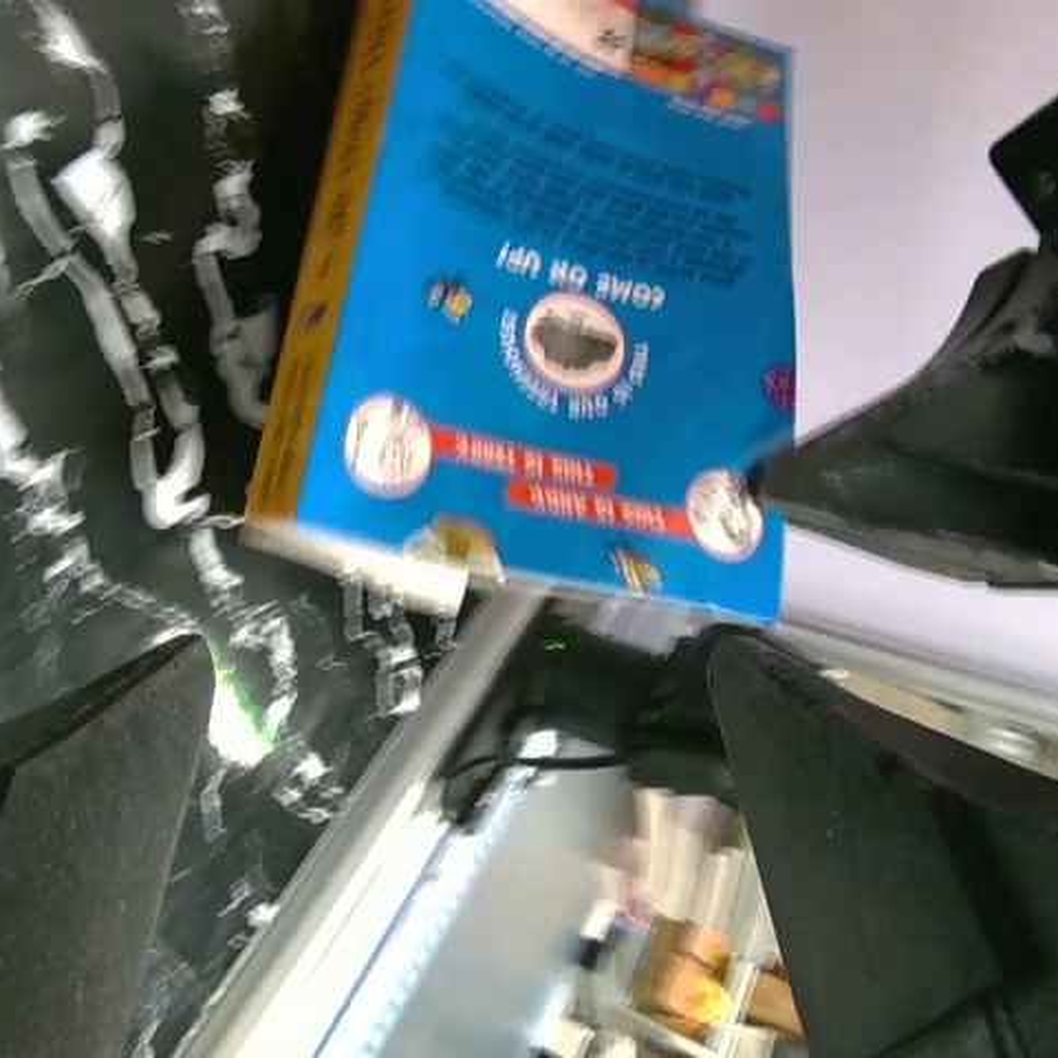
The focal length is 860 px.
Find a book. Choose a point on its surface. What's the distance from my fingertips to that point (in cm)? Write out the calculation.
Where the fingertips would meet: pixel (466, 648), depth ≈ 14.9 cm
Book: pixel (541, 362), depth ≈ 22.0 cm
Ahead = object depth − fingertip depth = 22.0 − 14.9 = 7.1 cm
Right of the fingertips ≈ 1.8 cm
Down from the fingertips ≈ -6.4 cm
Total distance = √(ahead² + right² + down²) = √(7.1² + 1.8² + (-6.4)²) = 9.7 cm
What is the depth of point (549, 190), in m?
0.24
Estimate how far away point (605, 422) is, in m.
0.22
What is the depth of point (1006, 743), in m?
0.74
